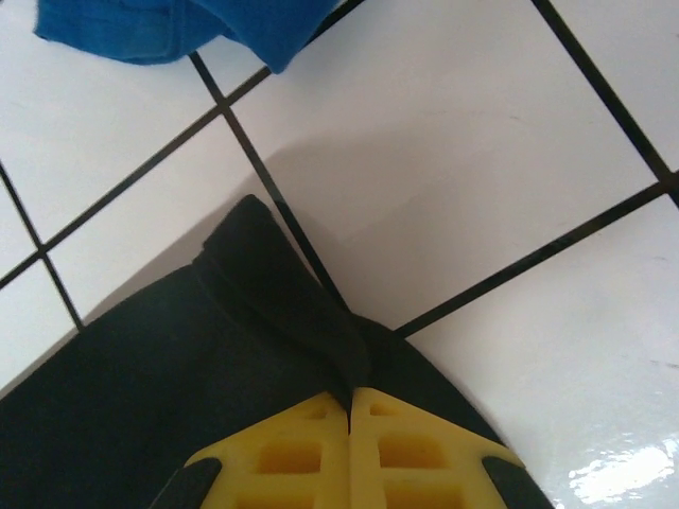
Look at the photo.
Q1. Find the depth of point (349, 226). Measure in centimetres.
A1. around 13.9 cm

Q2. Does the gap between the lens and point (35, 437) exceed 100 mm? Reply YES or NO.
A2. YES

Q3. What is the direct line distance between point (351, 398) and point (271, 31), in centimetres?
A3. around 10.3 cm

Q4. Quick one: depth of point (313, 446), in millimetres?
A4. around 69 mm

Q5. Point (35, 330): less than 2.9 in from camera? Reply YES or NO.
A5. NO

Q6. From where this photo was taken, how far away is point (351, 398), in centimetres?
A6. around 8.4 cm

